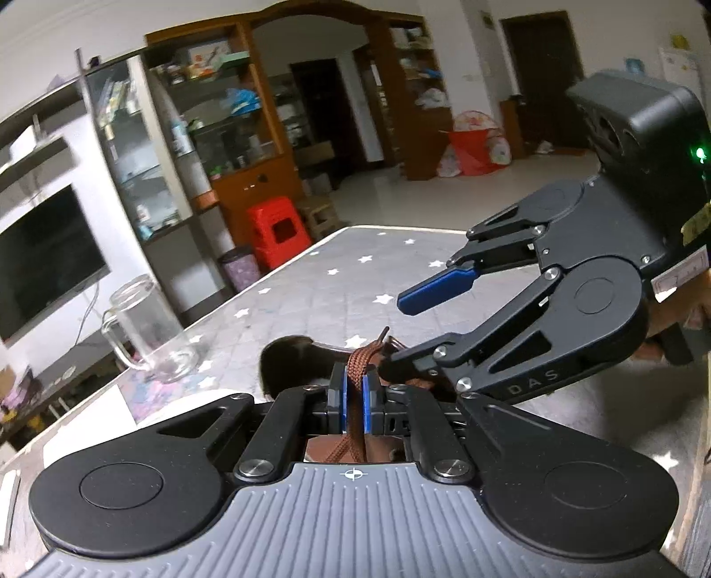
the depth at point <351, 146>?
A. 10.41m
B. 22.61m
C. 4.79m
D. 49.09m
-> C
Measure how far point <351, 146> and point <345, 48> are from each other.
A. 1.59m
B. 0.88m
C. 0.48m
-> A
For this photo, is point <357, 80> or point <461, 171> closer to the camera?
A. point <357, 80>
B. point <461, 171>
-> B
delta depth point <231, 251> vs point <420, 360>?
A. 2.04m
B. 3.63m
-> A
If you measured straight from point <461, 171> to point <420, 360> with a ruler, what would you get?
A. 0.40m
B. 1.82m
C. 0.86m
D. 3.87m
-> D
